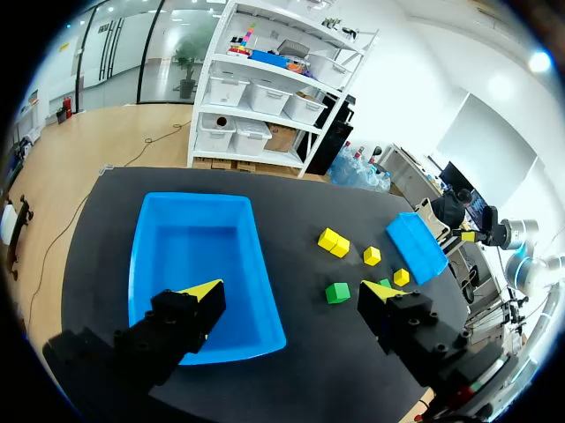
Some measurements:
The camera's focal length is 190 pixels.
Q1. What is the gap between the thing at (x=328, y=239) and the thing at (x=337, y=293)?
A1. ~85 mm

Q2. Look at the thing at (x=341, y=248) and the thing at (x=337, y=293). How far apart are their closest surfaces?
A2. ~78 mm

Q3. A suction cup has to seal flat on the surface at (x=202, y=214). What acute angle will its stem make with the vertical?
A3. ~90°

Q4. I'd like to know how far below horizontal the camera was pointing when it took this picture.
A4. ~42°

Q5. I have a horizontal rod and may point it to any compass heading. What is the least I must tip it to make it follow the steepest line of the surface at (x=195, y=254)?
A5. ~1°

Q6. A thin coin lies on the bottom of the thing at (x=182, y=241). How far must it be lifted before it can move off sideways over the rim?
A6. ~68 mm

